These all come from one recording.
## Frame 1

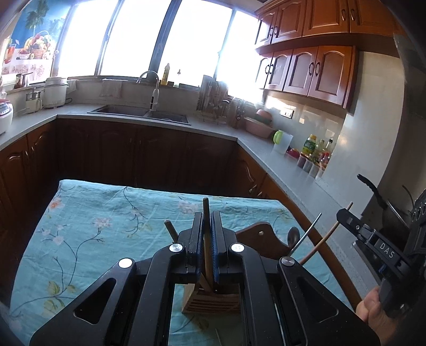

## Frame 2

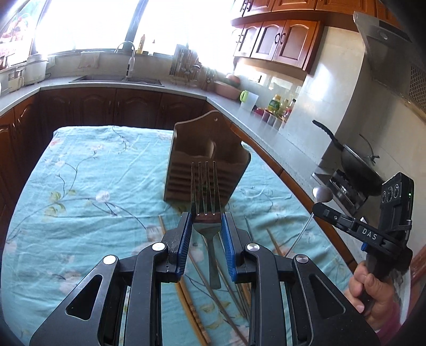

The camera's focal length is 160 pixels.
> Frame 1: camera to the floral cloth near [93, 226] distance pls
Around 301 mm.
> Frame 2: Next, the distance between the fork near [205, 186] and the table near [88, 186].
The distance is about 278 mm.
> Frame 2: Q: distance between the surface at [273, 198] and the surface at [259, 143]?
Somewhere around 347 mm.
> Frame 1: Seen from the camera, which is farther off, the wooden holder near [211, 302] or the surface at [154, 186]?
The surface at [154, 186] is further.
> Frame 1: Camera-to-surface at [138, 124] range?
The surface at [138, 124] sits about 1002 mm away.
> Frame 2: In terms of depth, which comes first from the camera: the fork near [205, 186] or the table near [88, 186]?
Looks like the fork.
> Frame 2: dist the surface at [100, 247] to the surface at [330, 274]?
Approximately 502 mm.
